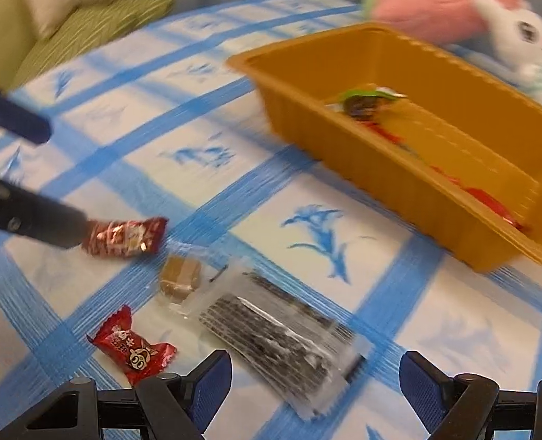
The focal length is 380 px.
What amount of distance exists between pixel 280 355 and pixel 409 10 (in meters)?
0.48

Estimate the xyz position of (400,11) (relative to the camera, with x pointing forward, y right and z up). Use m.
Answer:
(0.450, 0.163, 0.286)

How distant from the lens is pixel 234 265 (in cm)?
20.8

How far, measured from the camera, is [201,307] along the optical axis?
190 millimetres

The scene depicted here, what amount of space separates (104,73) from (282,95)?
262 mm

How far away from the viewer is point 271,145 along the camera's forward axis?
316 millimetres

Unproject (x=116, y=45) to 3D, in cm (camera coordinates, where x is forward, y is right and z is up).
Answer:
(46.1, -21.2, 23.9)

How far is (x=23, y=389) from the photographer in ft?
0.53

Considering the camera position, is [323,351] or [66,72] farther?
[66,72]

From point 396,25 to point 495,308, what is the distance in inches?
15.93

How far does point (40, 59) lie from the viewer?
2.758ft

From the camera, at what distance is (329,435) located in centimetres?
16.0

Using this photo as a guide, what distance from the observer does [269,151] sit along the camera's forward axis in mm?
310

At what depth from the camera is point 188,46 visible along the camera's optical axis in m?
0.46

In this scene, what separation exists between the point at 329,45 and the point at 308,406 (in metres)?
0.32

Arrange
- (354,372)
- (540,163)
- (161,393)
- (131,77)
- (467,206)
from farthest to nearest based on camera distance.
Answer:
1. (131,77)
2. (540,163)
3. (467,206)
4. (354,372)
5. (161,393)

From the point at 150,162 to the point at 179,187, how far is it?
0.131 feet

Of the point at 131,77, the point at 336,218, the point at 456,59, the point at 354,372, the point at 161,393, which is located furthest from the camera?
the point at 131,77

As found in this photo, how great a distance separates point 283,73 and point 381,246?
177 mm

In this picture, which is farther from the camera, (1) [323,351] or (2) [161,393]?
(1) [323,351]

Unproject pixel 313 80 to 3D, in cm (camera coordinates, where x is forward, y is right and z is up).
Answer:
(35.6, 3.8, 13.4)

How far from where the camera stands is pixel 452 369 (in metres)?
0.19

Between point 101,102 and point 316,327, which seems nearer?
point 316,327
